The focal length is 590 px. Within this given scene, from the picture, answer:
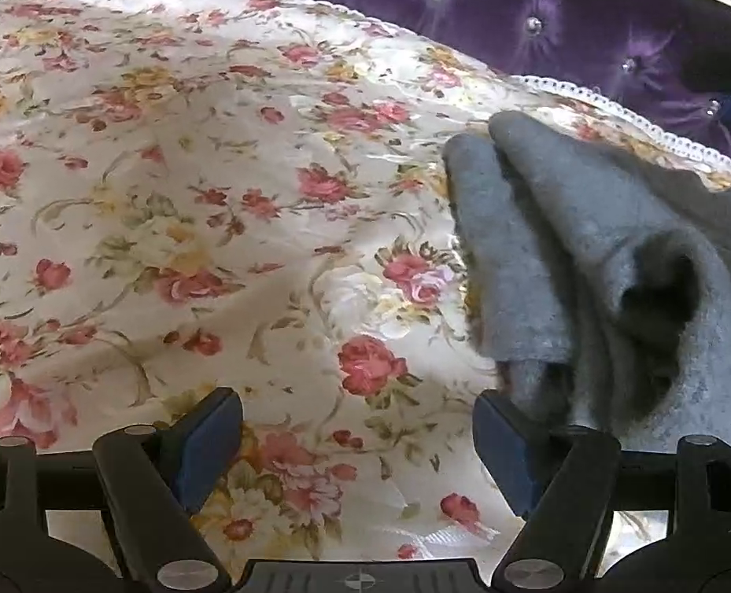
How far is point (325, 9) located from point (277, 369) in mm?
311

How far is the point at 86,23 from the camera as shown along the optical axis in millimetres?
318

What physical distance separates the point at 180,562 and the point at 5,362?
112 millimetres

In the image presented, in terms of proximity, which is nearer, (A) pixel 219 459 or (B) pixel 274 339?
(A) pixel 219 459

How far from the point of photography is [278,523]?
14.1 cm

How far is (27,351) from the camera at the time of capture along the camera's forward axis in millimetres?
147

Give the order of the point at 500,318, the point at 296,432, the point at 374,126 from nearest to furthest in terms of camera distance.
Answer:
the point at 296,432, the point at 500,318, the point at 374,126

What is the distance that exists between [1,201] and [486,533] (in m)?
0.198

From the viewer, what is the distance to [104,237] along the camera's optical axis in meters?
0.185

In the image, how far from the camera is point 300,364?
17.7 cm

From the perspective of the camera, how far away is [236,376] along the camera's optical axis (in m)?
0.166

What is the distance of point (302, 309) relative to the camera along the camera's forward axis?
0.192 m

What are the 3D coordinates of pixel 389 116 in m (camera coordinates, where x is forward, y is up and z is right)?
(0.325, 0.103, 0.014)

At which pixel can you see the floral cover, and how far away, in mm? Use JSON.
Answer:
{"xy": [90, 183], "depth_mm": 203}

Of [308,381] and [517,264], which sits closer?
[308,381]

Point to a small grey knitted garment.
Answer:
[666,285]

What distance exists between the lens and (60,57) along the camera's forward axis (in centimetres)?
27.1

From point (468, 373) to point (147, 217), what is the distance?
12.4 cm

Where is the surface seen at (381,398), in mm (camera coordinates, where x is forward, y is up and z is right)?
(177, -31, 5)
